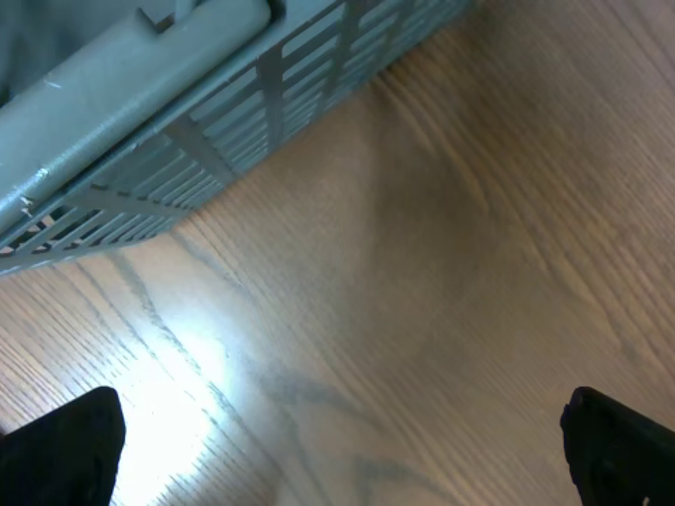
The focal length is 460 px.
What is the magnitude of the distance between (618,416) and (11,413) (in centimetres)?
41.0

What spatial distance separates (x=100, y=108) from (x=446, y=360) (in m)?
0.323

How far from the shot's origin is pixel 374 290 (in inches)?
14.43

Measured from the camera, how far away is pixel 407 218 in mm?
369

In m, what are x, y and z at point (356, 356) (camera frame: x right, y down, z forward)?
(0.015, 0.082, 0.364)

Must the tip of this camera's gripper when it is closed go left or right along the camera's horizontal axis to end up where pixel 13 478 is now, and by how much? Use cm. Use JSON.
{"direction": "left", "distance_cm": 4.9}

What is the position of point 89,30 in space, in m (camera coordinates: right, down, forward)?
(-0.180, -0.162, 0.329)

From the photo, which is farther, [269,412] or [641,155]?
[641,155]

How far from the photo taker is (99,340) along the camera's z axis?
350 millimetres

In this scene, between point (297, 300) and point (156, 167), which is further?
point (297, 300)

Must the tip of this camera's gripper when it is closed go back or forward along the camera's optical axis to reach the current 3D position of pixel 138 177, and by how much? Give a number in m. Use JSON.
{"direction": "forward", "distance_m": 0.068}

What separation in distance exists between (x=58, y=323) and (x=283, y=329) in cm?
17.2

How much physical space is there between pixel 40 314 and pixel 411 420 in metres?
0.301

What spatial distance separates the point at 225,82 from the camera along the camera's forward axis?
0.130 meters

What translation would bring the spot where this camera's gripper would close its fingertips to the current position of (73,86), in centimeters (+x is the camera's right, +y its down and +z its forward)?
(-6.1, -7.3, 1.0)

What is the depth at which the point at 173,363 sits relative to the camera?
0.354 m

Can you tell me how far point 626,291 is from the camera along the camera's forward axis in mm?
382

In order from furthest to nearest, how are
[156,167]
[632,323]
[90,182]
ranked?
[632,323], [156,167], [90,182]

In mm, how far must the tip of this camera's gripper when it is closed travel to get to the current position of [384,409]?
288

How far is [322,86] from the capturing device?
235mm

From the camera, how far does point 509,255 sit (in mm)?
375

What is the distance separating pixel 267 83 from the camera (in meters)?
0.165

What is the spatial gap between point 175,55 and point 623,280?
39.9cm

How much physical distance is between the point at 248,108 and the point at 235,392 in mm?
248

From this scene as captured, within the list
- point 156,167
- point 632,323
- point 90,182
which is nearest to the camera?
point 90,182

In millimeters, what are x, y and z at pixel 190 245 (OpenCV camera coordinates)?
(-114, -6, 356)
